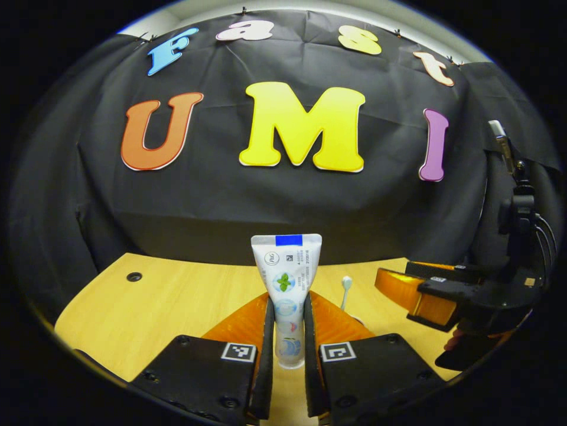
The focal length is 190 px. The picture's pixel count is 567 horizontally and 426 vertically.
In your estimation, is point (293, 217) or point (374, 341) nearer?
point (374, 341)

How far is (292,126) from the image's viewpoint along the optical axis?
1.535 ft

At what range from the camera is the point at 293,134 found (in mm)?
474

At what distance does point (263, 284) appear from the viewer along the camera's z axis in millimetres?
490

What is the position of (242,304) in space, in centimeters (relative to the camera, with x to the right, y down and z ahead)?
(-10.3, 24.9, 40.2)

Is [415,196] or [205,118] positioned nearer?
[205,118]

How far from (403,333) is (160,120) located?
91.3cm

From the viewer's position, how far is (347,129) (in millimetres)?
475

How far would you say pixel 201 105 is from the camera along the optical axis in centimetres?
43.0

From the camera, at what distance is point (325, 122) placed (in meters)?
0.468

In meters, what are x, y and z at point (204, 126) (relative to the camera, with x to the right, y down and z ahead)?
(-0.224, -0.276, 0.448)

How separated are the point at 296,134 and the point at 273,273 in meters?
0.460

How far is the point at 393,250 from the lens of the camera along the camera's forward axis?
2.038ft

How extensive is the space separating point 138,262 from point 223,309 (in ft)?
1.245

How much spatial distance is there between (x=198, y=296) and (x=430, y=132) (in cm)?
90.7

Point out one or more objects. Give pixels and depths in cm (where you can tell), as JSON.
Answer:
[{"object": "white toothpaste tube", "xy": [286, 272], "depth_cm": 11.8}, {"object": "toothbrush", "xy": [346, 283]}, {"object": "wooden desktop", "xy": [181, 296], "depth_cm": 39.2}]

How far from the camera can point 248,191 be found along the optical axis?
0.506 m

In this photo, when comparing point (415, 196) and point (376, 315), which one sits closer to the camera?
point (376, 315)
